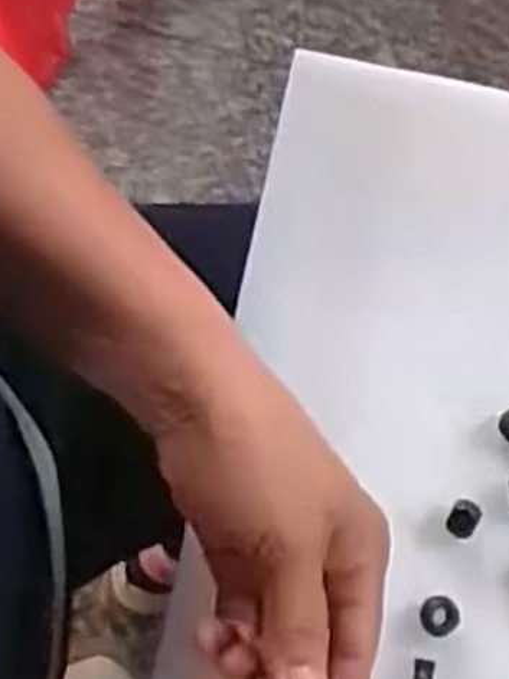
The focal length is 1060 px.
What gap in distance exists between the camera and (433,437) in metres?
0.474

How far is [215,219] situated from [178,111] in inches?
19.20

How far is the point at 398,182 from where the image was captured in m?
0.484

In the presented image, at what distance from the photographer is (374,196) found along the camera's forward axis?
486 mm

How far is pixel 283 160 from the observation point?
0.489 meters

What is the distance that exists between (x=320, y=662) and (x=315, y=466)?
64 millimetres

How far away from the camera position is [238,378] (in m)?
0.382

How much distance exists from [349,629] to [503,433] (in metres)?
0.122

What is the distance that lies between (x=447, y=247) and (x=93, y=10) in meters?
0.724

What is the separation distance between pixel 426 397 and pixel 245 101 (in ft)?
2.157

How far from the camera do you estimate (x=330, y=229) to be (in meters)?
0.489

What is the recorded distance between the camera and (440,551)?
0.460 meters

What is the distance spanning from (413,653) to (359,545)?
91 mm

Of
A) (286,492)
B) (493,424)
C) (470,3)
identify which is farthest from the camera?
(470,3)

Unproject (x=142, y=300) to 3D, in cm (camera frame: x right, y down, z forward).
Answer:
(-4.2, -1.5, 39.6)

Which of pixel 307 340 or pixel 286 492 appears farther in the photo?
pixel 307 340

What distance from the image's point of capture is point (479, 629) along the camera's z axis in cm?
45.2

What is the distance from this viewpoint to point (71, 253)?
0.401m

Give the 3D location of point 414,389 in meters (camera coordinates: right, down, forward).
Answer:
(0.071, 0.022, 0.480)

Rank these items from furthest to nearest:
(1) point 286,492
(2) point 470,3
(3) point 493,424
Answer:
(2) point 470,3, (3) point 493,424, (1) point 286,492

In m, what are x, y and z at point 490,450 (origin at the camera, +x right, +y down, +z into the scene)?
(0.102, 0.047, 0.470)

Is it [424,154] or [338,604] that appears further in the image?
[424,154]

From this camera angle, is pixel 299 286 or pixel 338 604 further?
pixel 299 286
